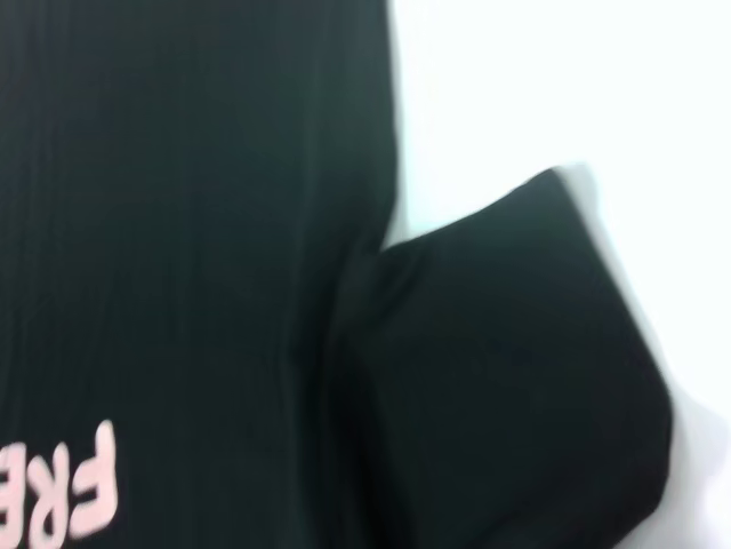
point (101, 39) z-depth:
44.5cm
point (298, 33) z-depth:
33.3cm
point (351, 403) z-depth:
26.4cm
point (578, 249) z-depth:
22.7cm
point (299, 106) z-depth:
32.0cm
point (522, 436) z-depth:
22.3cm
